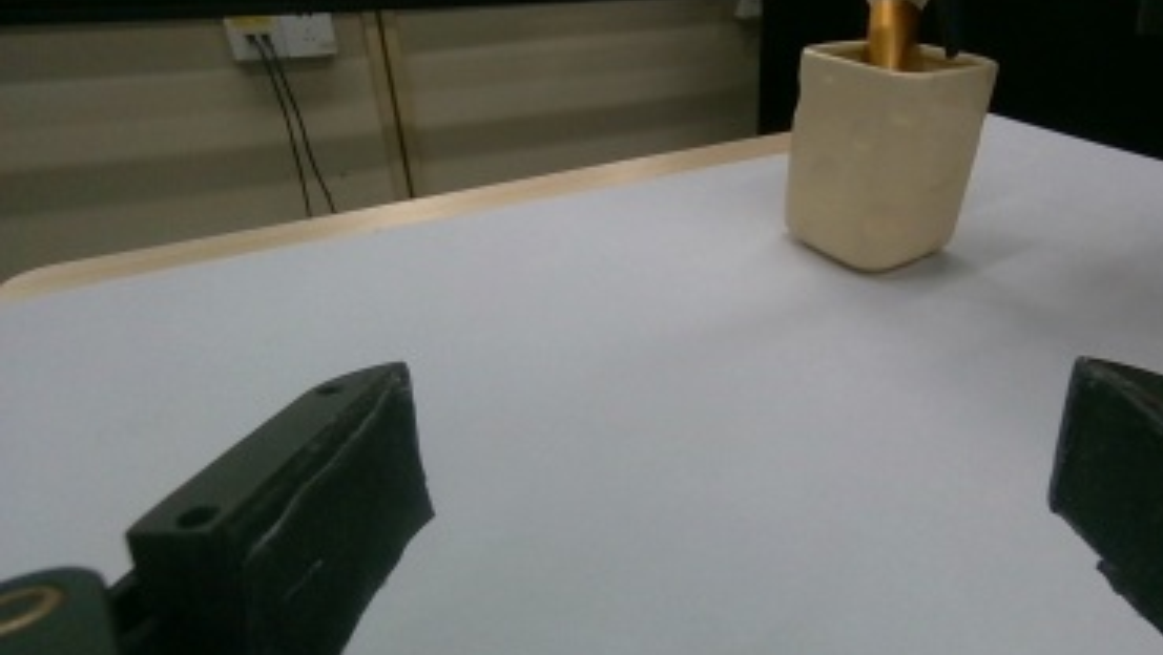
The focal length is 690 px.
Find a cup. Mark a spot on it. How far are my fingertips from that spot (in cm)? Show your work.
Where the fingertips would meet: at (727, 389), depth ≈ 11.4 cm
Cup: at (890, 165), depth ≈ 34.2 cm
Forward = object depth - fingertip depth = 34.2 - 11.4 = 22.8 cm
Right of the fingertips ≈ 10.1 cm
Down from the fingertips ≈ -9.7 cm
Distance = √(forward² + right² + down²) = √(22.8² + 10.1² + (-9.7)²) = 26.8 cm
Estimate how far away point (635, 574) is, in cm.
21.0
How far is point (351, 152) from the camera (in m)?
1.378
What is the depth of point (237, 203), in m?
1.296
